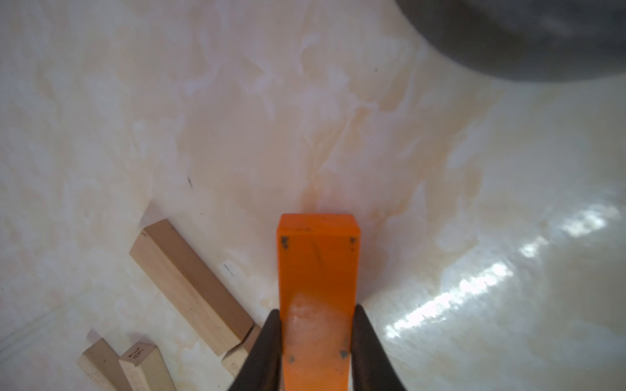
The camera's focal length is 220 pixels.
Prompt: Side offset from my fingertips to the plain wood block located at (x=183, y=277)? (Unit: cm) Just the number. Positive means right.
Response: -6.7

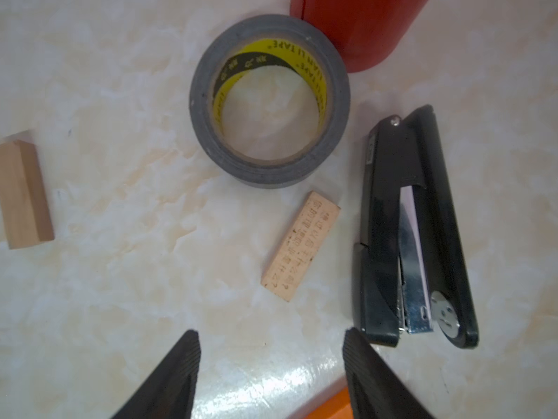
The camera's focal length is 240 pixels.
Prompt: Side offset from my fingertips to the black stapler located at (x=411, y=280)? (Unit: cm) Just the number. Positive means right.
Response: +9.7

